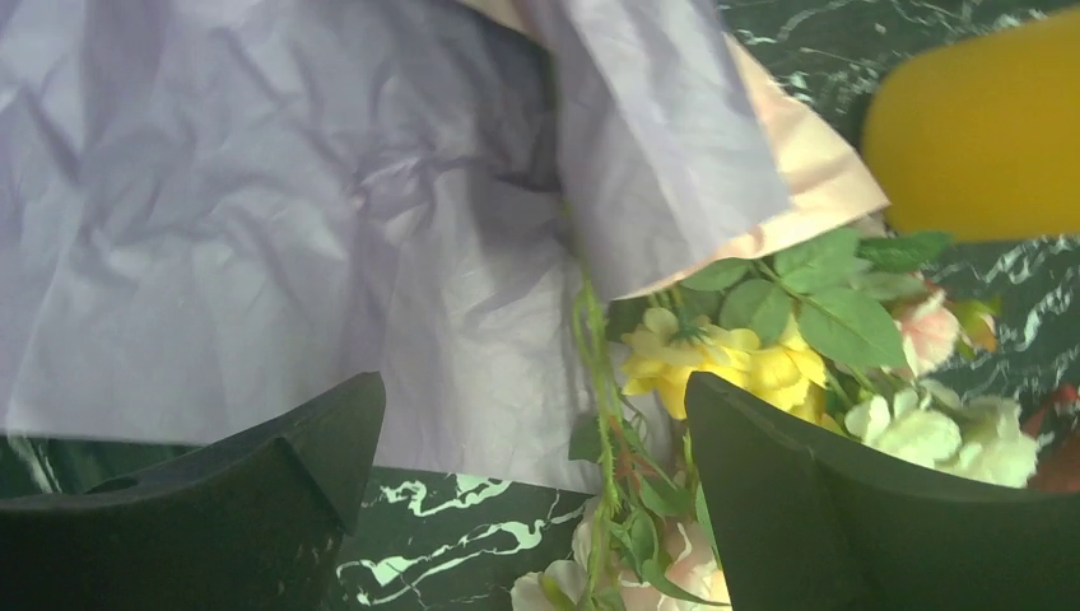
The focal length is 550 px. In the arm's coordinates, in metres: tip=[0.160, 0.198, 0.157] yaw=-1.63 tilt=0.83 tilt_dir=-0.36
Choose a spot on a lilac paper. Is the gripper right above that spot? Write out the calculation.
Lilac paper: pixel (283, 222)
Going straight down, the gripper lands at: (437, 321)
Offset right in the image ≈ -0.066 m
Offset up in the image ≈ 0.046 m
Image right, in the arm's axes = (cos(yaw), sin(yaw)) = (cos(-1.63), sin(-1.63)) = (-0.059, -0.998)
Image up, in the arm's axes = (-sin(yaw), cos(yaw)) = (0.998, -0.059)
Move = offset right × image right + offset up × image up = -0.066 × (-0.059, -0.998) + 0.046 × (0.998, -0.059) = (0.050, 0.063) m
Target = tip + move = (0.160, 0.198) + (0.050, 0.063) = (0.210, 0.261) m
Distance to move = √(0.050² + 0.063²) = 0.080 m
Lined up (within 0.02 m)? 0.080 ≥ 0.02, so no
